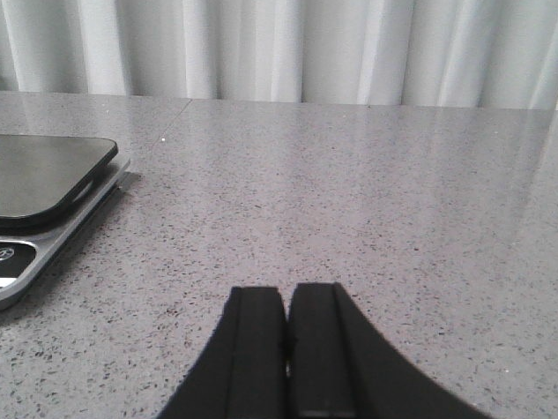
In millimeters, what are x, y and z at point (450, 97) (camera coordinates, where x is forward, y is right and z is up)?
(682, 269, 175)

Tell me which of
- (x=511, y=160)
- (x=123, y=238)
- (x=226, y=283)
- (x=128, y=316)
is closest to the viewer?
(x=128, y=316)

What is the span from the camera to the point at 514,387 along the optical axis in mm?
203

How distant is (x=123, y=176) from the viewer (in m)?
0.398

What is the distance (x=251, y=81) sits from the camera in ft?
2.256

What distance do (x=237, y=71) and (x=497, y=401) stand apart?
0.595 m

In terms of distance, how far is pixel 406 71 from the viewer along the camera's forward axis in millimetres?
683

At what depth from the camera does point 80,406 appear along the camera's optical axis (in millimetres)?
187

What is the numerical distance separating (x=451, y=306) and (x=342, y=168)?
0.688 feet

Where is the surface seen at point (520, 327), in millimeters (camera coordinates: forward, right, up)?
(239, 131, -64)

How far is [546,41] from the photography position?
0.646 metres

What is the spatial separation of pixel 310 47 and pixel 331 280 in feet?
1.599

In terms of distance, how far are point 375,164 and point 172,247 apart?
24.2 cm

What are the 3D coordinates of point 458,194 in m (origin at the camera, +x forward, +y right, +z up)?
(0.389, 0.160, 0.013)

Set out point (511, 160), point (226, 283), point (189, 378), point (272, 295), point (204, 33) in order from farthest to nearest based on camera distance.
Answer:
point (204, 33) > point (511, 160) > point (226, 283) > point (272, 295) > point (189, 378)

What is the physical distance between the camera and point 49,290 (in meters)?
0.253

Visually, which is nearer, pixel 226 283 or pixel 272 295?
pixel 272 295

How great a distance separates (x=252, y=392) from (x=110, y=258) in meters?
0.236

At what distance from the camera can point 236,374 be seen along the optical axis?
0.076 m

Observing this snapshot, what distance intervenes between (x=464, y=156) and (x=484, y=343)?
0.296 metres

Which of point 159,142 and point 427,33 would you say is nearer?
point 159,142

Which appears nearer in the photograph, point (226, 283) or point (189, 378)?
point (189, 378)

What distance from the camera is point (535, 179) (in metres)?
0.424
